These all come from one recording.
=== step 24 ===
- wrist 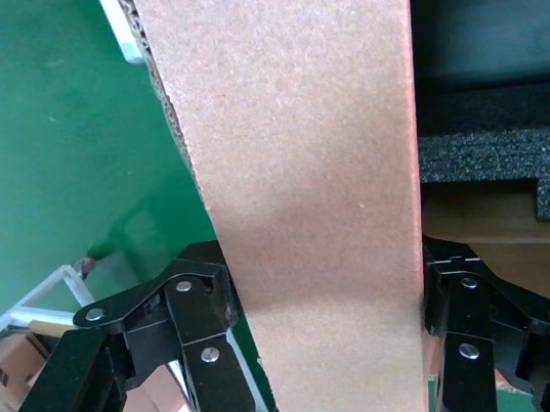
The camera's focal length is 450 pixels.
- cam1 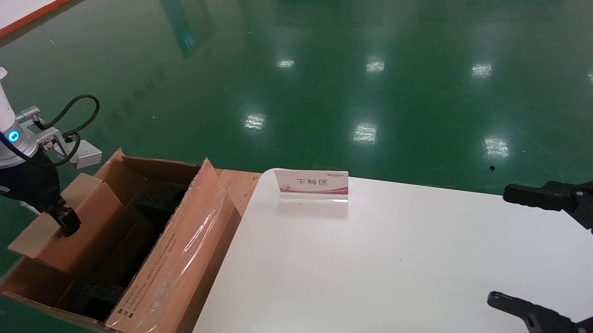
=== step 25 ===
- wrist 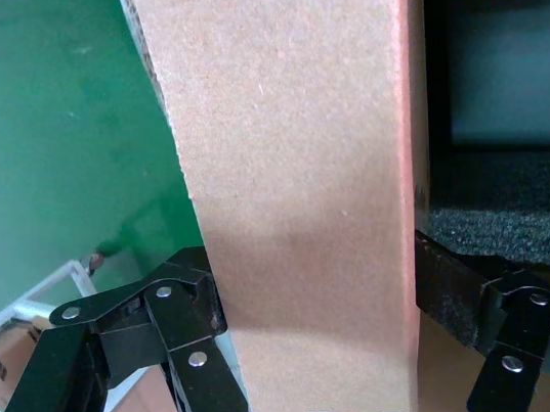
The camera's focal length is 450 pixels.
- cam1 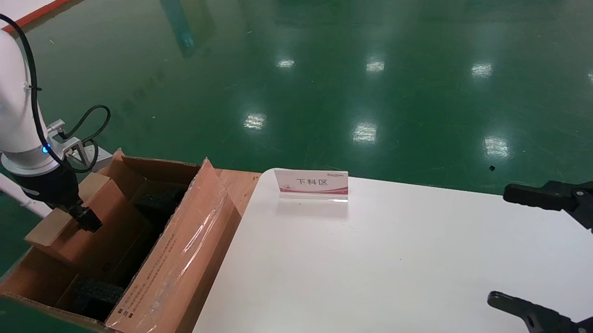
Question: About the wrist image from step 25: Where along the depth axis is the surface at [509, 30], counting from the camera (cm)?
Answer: 30

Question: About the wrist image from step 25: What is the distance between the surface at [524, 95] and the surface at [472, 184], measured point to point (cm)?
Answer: 8

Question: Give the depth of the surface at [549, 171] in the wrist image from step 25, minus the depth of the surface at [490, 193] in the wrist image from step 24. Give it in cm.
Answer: -8

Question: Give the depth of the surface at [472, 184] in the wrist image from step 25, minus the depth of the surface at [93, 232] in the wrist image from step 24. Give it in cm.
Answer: -142

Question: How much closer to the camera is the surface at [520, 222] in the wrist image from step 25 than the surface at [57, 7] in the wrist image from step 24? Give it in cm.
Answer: 93

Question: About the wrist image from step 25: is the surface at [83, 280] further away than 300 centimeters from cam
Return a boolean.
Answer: false

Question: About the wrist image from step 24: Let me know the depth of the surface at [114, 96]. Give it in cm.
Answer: 130

